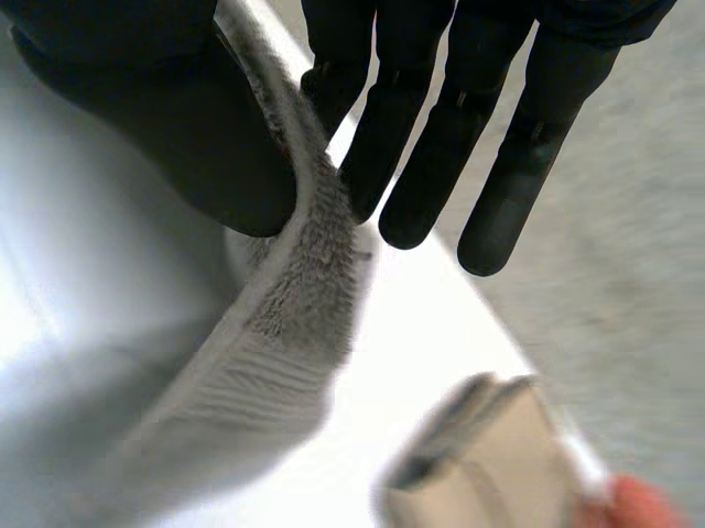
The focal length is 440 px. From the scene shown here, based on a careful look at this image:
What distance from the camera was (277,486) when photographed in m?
0.256

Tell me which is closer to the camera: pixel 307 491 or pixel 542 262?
pixel 307 491

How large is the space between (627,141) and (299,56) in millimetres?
511

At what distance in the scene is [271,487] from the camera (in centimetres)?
25.4

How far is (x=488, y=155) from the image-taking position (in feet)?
1.968

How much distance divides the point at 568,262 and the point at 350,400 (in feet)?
1.257

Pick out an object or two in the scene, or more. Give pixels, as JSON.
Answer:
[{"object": "folded beige cloth", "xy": [485, 463]}]

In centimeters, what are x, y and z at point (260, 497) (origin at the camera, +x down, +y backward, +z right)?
(13.6, -24.6, -5.0)

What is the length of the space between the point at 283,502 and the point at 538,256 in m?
0.467

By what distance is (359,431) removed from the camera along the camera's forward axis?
32.2cm

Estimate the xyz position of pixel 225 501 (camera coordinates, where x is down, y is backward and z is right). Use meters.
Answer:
(0.131, -0.233, -0.067)

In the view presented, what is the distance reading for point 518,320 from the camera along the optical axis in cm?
61.3

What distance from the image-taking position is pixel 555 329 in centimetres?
58.9

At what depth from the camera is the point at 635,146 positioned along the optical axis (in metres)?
0.501

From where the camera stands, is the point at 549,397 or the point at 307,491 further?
the point at 549,397

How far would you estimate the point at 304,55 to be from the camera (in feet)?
2.404

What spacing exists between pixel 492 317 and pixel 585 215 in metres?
0.187
